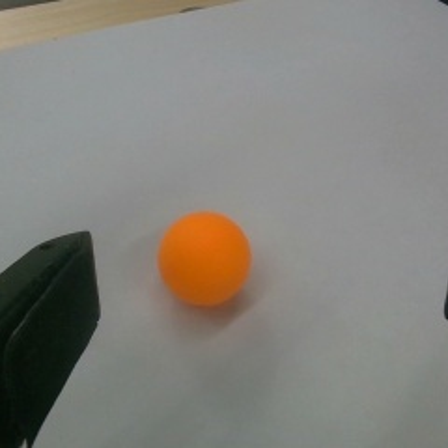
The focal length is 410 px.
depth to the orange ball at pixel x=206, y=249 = 0.161 meters.
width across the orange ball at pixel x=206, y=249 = 0.038 meters.
